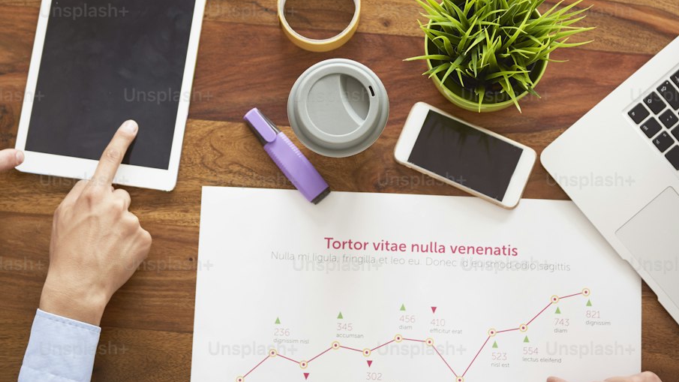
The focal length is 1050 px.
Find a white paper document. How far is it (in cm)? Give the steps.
Pixel: (406, 363)
Opposite edges: (193, 343), (638, 370)
Size in the image = √((638 − 193)² + (370 − 343)²) = 446 px
Real size ≈ 38.8 cm
Depth = focal length × real size ÷ size in the image = 1050 × 38.8 ÷ 446 = 91.3 cm
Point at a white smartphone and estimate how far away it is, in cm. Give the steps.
Pixel: (464, 155)
Opposite edges: (402, 130), (526, 181)
Size in the image = √((526 − 402)² + (181 − 130)²) = 134 px
Real size ≈ 11.9 cm
Depth = focal length × real size ÷ size in the image = 1050 × 11.9 ÷ 134 = 93.2 cm
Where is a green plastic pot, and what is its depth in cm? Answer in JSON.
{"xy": [468, 94], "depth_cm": 91.5}
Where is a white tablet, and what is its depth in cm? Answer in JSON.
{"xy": [112, 64], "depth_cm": 94.0}
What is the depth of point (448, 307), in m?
0.92
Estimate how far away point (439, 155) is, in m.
0.93
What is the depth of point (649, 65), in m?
0.95
